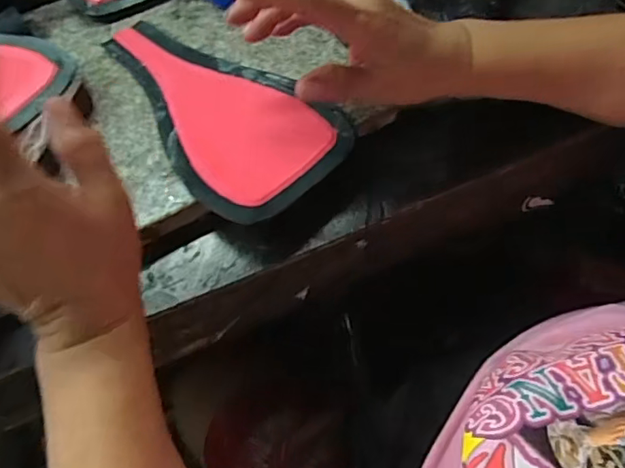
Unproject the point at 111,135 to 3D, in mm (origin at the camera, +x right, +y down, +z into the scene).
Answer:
(-144, -73, 369)

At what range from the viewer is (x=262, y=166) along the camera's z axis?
332mm

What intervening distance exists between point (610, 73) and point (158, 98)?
1.007ft

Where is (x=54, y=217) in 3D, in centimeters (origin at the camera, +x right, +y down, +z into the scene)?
(-11.3, -0.9, 23.1)

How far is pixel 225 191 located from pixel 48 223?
0.116 meters

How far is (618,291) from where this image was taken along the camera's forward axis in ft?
1.714

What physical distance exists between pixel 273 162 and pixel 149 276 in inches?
4.15

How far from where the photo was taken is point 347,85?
28.1 centimetres

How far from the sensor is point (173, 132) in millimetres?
354

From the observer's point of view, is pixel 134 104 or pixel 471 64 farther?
pixel 134 104

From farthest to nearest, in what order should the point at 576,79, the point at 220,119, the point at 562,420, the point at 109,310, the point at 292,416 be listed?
1. the point at 292,416
2. the point at 220,119
3. the point at 576,79
4. the point at 562,420
5. the point at 109,310

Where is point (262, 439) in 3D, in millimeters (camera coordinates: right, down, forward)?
(-43, 175, 484)

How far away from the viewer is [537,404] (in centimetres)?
29.0

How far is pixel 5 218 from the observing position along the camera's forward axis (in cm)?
21.9

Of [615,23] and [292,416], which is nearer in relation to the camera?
[615,23]

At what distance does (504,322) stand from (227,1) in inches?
15.98

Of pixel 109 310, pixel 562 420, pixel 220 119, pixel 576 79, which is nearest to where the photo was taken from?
pixel 109 310

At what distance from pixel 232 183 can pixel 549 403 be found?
8.62 inches

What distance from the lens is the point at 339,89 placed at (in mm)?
282

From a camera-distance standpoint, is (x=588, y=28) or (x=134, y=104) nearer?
(x=588, y=28)

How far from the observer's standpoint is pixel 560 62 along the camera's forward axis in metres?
0.311

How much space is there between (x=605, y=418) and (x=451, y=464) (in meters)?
0.094

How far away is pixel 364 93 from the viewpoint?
289 mm
